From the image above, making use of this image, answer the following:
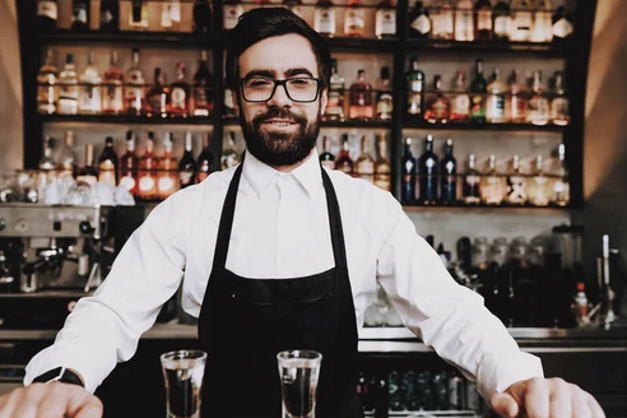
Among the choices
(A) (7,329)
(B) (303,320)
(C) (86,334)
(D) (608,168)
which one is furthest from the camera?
(D) (608,168)

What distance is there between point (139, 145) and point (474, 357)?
2.47 meters

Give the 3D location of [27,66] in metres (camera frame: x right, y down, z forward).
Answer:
(-1.51, -0.75, 2.86)

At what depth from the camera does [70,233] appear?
94.8 inches

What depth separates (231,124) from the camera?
9.52 ft

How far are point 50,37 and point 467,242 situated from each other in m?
2.52

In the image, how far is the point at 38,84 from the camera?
2880mm

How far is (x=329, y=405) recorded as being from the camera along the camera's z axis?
1370 mm

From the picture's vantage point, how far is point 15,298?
2.38m

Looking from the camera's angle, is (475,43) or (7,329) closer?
(7,329)

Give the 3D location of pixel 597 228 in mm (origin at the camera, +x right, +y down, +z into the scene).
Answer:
(1497, 104, 2898)

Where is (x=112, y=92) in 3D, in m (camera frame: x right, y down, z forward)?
(-1.08, -0.63, 2.93)

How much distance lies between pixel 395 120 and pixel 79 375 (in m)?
2.25

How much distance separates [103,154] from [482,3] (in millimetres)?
2270

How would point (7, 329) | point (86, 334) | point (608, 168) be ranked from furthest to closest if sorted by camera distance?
point (608, 168) → point (7, 329) → point (86, 334)

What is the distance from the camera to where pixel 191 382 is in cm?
75

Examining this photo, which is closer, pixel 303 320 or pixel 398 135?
pixel 303 320

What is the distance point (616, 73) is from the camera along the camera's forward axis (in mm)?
2724

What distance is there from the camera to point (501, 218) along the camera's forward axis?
318cm

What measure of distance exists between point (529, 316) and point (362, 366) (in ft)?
2.75

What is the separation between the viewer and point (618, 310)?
8.55ft

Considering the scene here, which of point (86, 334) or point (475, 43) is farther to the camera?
point (475, 43)

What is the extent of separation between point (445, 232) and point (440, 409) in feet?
3.32
